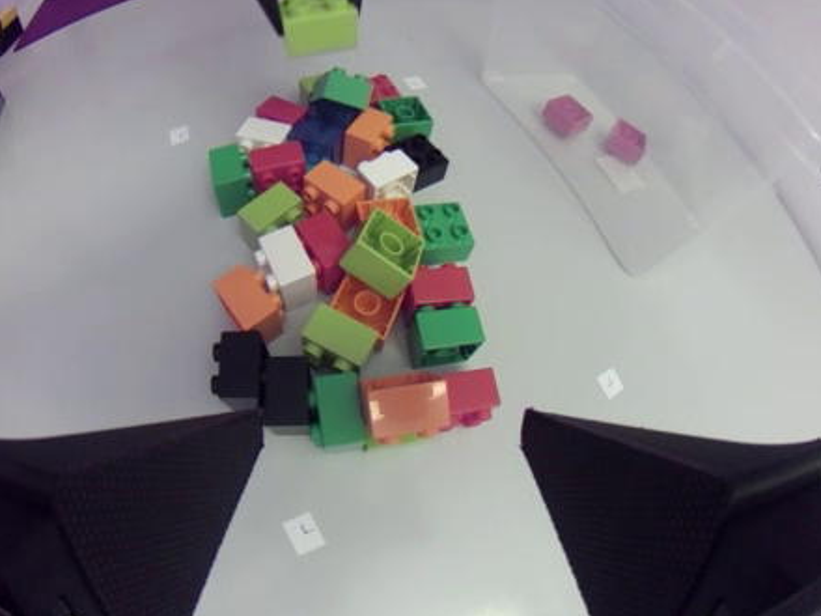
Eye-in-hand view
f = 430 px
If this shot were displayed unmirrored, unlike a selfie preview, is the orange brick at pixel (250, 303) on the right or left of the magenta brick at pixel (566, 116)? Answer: left
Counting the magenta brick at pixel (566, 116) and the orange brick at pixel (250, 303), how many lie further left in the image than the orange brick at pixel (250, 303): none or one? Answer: none
